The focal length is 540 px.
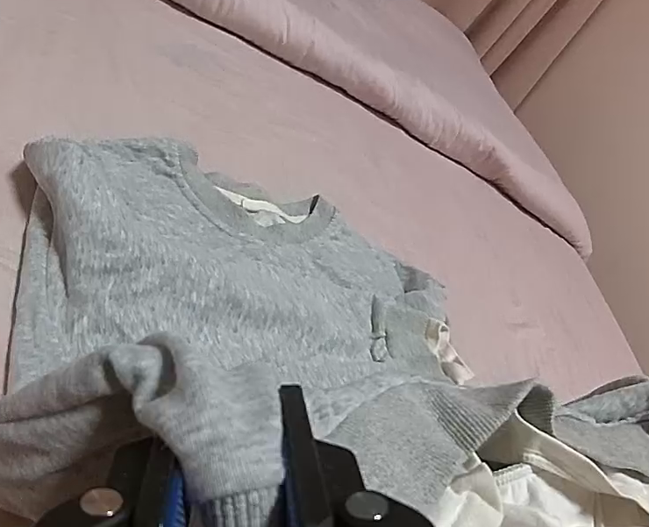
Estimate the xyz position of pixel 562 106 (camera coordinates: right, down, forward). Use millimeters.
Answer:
(777, -493, 1580)

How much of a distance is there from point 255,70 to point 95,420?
0.553 metres

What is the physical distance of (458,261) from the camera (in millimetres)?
594

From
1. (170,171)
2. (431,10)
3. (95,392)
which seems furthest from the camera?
(431,10)

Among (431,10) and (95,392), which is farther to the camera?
(431,10)

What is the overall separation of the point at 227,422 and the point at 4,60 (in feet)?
1.270

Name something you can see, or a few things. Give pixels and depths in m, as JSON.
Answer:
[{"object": "small grey sweatshirt", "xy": [205, 289], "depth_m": 0.272}]

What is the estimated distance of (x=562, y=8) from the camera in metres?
1.452

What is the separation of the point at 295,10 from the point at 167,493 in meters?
0.686

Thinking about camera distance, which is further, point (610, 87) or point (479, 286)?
point (610, 87)

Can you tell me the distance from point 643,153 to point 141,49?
1366 millimetres

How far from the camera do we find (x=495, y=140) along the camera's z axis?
835 mm

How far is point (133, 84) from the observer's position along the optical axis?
43.4 centimetres

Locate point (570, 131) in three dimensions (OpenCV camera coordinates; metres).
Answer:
(0.780, -0.403, 1.547)

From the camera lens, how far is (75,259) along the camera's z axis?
0.247 metres

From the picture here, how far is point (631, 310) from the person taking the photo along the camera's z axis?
1.233m

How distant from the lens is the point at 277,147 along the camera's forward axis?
1.672ft

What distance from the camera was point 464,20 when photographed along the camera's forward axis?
144.5 centimetres
